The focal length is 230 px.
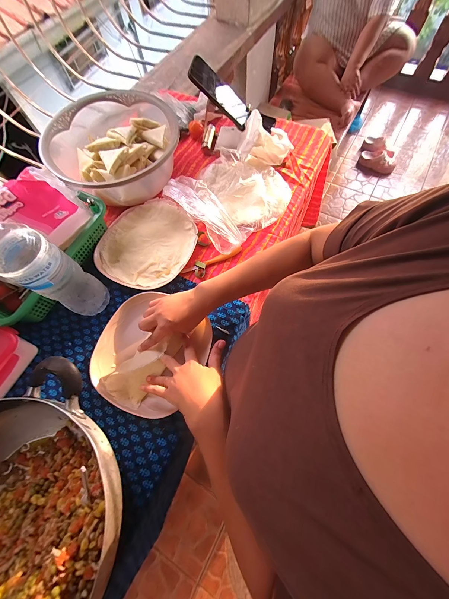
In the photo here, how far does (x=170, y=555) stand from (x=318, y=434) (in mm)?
1302

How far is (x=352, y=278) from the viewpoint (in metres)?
0.211

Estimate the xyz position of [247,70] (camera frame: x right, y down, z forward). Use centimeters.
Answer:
(11.0, -110.0, 111.7)

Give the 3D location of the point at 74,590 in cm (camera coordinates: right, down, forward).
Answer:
(-17.4, 33.9, 27.0)

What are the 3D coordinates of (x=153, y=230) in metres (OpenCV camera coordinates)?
(-0.171, -0.165, 0.560)

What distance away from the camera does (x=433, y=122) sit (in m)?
1.810

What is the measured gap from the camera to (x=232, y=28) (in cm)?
100.9

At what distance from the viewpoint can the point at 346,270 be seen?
223 mm

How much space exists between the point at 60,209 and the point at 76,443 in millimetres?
412

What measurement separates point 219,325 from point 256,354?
20.8cm

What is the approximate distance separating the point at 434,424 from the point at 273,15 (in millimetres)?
1614

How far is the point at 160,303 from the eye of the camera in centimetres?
41.3

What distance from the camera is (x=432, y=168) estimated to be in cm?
167.2

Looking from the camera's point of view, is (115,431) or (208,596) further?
(208,596)

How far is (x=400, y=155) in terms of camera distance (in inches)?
67.97

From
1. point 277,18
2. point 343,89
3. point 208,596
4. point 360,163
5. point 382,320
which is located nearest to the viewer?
point 382,320

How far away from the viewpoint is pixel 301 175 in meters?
0.595

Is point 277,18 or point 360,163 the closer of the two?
point 277,18

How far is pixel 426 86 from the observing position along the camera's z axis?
184.1 centimetres

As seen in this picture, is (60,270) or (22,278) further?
(60,270)

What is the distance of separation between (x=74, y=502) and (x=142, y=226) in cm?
51.9

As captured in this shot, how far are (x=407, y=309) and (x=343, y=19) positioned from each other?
1936mm

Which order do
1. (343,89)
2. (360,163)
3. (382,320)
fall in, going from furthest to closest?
1. (360,163)
2. (343,89)
3. (382,320)
